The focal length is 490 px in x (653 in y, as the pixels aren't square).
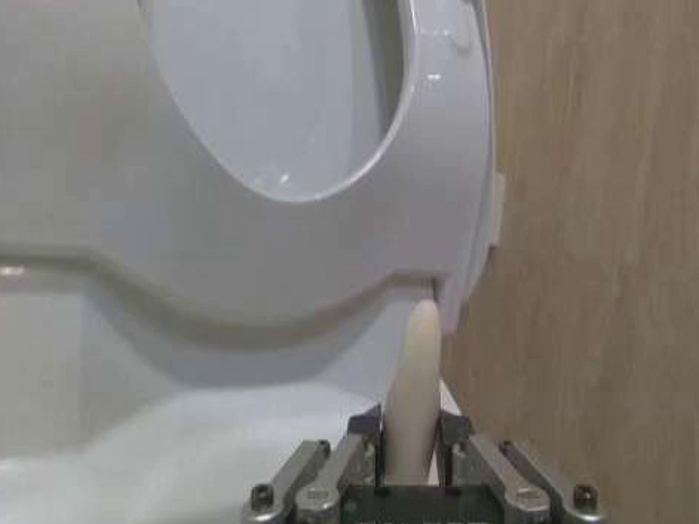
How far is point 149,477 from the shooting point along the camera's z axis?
0.918ft

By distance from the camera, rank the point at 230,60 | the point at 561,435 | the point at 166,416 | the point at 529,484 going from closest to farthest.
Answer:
the point at 529,484 < the point at 166,416 < the point at 230,60 < the point at 561,435

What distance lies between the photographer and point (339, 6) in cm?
42.7

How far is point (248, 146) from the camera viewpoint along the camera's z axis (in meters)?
0.376

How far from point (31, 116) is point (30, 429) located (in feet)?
0.393

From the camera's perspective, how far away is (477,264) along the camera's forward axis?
419mm

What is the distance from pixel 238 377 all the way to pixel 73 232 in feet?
0.420

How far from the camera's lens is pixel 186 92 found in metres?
0.352

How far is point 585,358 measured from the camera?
64.1 cm

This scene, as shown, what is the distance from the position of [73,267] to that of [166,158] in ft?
0.215

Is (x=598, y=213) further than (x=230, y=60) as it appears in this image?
Yes

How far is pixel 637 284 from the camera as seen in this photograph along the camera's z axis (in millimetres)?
589

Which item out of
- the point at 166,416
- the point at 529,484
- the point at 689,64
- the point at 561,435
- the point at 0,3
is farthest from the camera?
the point at 561,435

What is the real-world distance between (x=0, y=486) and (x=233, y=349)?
0.451ft

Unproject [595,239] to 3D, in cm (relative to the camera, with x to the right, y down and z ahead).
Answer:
(33.7, -2.3, 63.8)

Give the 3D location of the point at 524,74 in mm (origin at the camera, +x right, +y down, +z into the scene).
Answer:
(275, -223, 749)

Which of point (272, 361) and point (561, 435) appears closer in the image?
point (272, 361)

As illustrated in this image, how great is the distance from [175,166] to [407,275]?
0.183 metres

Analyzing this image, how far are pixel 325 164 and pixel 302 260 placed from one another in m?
0.099

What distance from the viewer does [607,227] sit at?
625 mm

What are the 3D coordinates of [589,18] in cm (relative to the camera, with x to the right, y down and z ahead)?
(33.8, -25.9, 66.0)

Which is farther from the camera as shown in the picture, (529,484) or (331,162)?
(331,162)

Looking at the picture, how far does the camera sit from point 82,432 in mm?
280
